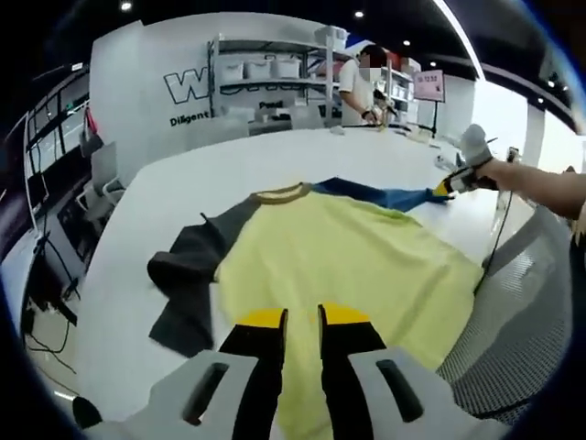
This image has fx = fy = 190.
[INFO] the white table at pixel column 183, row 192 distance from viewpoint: 46.4 cm
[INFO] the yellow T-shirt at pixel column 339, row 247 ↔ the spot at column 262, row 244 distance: 11.4 cm
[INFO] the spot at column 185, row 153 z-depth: 88.7 cm
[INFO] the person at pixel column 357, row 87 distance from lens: 130.2 cm
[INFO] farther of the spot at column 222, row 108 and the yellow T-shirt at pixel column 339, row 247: The spot at column 222, row 108
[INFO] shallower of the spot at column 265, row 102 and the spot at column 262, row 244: The spot at column 262, row 244
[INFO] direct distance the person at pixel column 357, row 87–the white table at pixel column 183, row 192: 156.4 cm
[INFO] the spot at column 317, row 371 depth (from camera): 13.9 cm
